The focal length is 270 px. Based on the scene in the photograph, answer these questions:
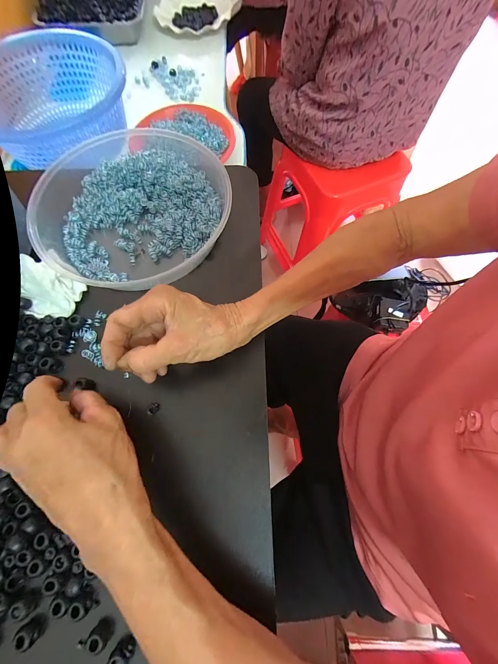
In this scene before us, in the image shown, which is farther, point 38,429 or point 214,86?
point 214,86

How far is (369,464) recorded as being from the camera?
32.8 centimetres

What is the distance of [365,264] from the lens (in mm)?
292

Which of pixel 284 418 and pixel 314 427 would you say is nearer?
pixel 314 427

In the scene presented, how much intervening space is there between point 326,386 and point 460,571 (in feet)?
1.171

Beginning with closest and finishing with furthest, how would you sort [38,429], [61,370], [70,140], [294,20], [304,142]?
[38,429], [61,370], [70,140], [294,20], [304,142]

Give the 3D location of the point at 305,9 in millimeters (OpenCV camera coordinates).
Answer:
(102, -583, 491)

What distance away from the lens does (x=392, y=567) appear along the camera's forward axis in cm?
30.5

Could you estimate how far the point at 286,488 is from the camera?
439 millimetres

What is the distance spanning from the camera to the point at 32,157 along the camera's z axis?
460mm

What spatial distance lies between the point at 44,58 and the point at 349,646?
1420 mm

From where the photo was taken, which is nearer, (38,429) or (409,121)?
(38,429)

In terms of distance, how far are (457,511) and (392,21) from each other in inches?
26.04

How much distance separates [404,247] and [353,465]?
10.81 inches

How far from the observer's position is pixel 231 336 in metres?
0.237

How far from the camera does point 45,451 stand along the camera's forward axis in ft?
0.561

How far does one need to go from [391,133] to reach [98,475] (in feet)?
2.847

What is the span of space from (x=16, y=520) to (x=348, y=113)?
0.836m

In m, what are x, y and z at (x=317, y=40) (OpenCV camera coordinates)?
(0.136, -0.575, 0.535)

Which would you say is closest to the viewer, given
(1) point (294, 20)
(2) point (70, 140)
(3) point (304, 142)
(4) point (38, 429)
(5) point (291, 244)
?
(4) point (38, 429)

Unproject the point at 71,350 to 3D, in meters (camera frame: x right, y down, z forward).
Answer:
(-0.192, 0.019, 0.292)

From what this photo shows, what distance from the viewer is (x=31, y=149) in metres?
0.447

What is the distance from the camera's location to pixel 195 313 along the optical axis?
0.760ft
